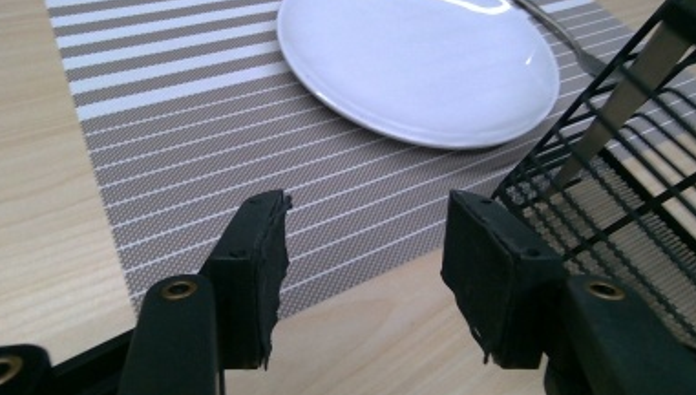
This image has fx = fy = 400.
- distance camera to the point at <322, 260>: 0.198 meters
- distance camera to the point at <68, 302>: 0.168 meters
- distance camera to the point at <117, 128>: 0.221 meters
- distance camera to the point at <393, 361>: 0.178 meters
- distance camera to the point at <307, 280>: 0.191 meters
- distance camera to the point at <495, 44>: 0.312 meters
